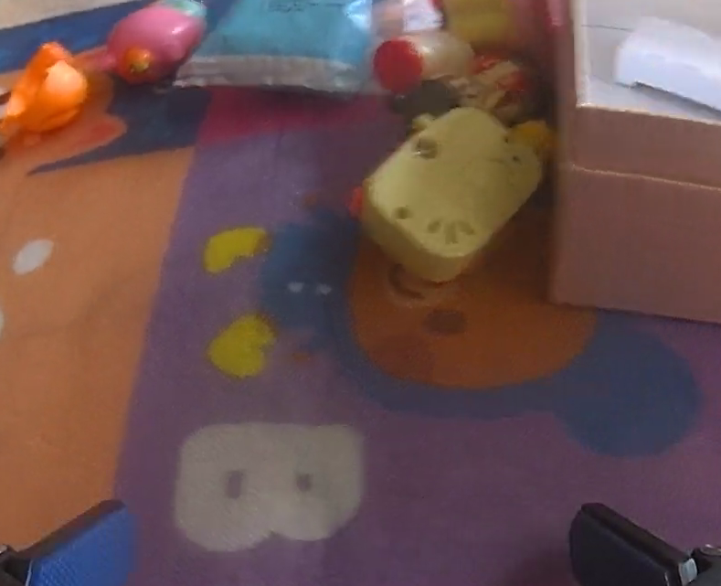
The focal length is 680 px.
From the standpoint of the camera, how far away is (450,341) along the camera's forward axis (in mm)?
198

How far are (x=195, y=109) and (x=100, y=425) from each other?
0.557 feet

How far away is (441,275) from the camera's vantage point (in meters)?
0.201

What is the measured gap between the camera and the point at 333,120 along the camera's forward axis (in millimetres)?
283

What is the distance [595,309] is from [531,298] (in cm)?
2.0

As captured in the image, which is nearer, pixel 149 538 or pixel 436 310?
pixel 149 538

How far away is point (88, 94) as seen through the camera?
13.21 inches

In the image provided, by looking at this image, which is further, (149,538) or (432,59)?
(432,59)

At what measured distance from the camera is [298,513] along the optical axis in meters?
0.166

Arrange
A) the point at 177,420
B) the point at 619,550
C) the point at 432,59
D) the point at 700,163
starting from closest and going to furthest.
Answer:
the point at 619,550
the point at 700,163
the point at 177,420
the point at 432,59

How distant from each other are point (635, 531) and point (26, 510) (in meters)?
0.160

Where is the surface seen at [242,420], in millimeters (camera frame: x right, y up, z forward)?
(-33, -35, 187)

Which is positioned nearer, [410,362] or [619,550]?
[619,550]

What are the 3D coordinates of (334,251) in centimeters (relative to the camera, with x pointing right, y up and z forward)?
(-0.9, 1.4, 22.9)

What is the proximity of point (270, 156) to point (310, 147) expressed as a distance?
16 mm

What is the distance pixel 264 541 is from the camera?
6.37 inches

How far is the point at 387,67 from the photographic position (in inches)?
10.26

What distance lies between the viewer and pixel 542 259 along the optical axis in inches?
8.50

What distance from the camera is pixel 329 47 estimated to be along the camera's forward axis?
270 mm

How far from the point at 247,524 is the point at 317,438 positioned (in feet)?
0.099

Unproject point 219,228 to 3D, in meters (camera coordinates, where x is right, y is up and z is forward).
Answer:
(-0.051, 0.024, 0.244)

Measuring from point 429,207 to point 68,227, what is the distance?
0.150 m

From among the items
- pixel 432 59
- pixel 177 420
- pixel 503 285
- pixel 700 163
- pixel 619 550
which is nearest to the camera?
pixel 619 550
